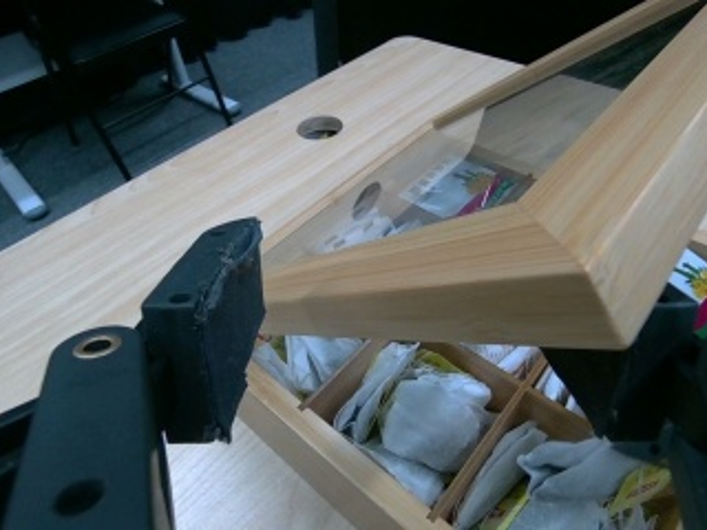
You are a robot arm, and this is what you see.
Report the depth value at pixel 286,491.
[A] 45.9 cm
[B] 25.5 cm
[B]
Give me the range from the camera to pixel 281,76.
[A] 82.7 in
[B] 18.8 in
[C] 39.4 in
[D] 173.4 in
[A]
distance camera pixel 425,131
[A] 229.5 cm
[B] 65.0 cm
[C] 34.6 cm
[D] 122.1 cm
[C]
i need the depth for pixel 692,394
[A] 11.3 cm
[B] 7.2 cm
[B]
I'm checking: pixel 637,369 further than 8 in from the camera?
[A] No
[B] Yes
[A]
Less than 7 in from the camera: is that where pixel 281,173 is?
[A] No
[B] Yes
[A]
